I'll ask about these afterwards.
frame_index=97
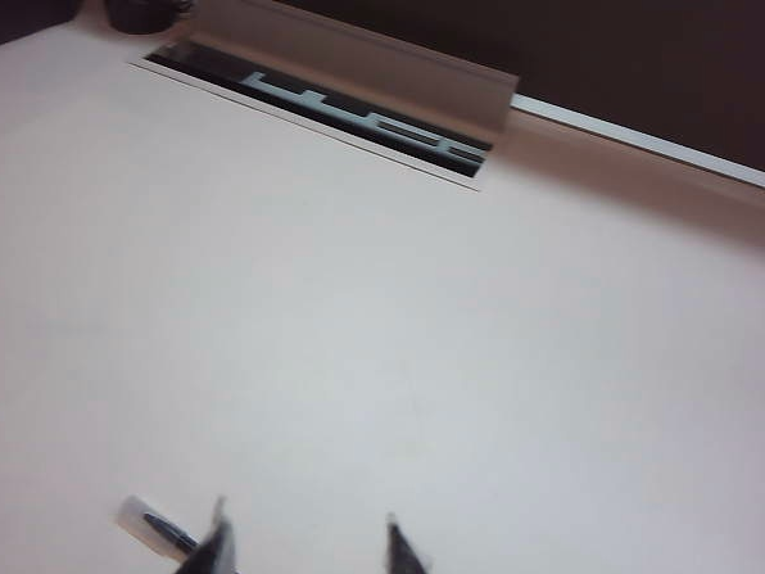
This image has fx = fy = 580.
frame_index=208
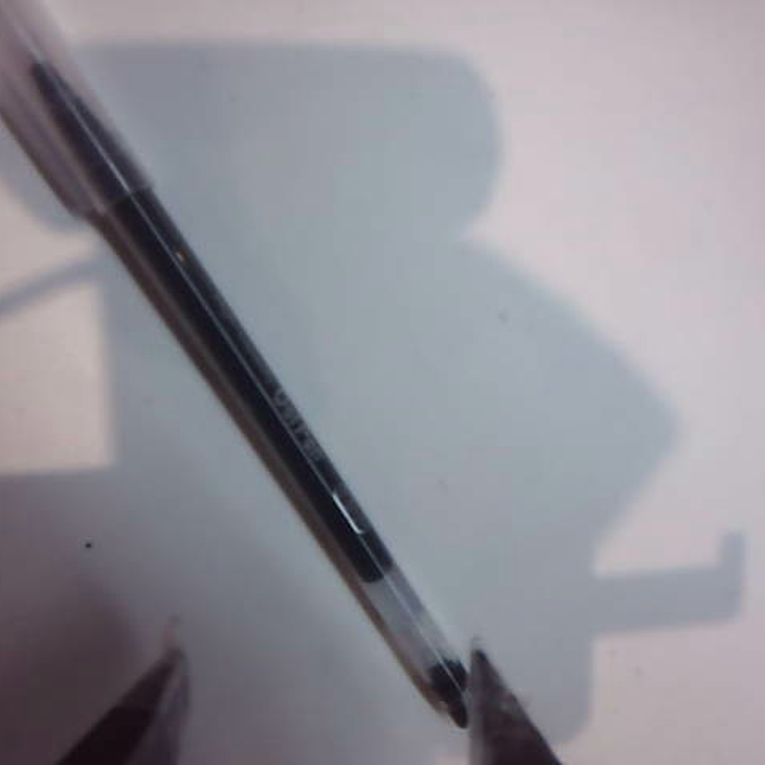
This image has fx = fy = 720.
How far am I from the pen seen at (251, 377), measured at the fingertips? approx 2.0 inches
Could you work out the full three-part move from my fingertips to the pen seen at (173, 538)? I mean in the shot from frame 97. 3.5 inches to the left, 6.8 inches down and 5.0 inches forward.
